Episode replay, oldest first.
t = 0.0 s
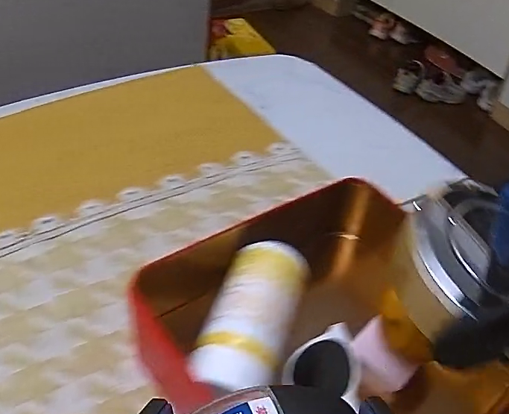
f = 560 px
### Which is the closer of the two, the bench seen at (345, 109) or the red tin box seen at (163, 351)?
The red tin box.

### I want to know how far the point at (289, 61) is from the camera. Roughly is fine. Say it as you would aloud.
Six hundred twenty-six millimetres.

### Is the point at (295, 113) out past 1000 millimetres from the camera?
No.

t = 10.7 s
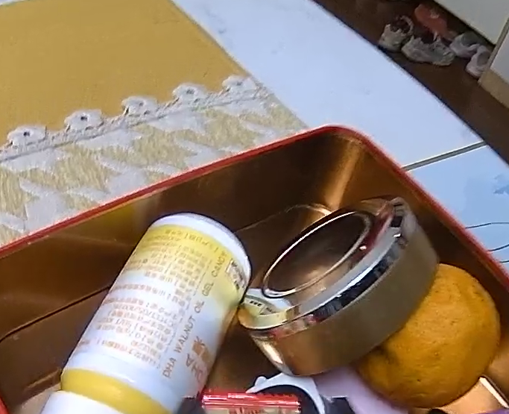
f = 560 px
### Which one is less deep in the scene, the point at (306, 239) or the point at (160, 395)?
The point at (160, 395).

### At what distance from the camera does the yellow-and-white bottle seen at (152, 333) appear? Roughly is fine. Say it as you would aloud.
One hundred sixty-seven millimetres.

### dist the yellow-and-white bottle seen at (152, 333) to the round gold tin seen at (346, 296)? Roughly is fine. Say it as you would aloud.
Sixty-two millimetres.

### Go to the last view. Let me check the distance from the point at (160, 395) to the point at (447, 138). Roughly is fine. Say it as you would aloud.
Two hundred eighty-seven millimetres.

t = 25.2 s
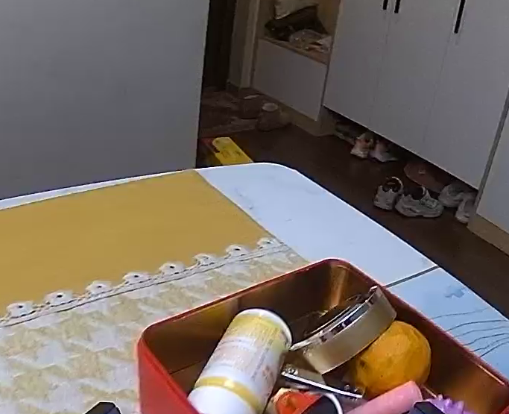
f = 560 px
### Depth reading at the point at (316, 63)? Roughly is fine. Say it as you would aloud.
Two thousand seven hundred sixty-four millimetres.

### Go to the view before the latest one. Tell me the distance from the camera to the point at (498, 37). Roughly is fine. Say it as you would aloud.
One thousand eight hundred nine millimetres.

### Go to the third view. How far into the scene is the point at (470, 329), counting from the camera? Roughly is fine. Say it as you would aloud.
Four hundred sixty-four millimetres.

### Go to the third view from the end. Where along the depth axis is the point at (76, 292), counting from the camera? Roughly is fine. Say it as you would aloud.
Three hundred fifty-one millimetres.

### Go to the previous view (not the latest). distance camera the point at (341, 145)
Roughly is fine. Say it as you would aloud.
Two hundred forty-two millimetres.

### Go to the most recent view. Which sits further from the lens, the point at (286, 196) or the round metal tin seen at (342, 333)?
The point at (286, 196).

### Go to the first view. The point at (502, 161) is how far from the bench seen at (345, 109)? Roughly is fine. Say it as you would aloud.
One thousand five hundred twenty-two millimetres.

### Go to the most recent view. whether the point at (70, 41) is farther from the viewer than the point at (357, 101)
No.

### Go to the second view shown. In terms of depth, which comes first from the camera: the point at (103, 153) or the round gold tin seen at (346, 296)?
The round gold tin seen at (346, 296).

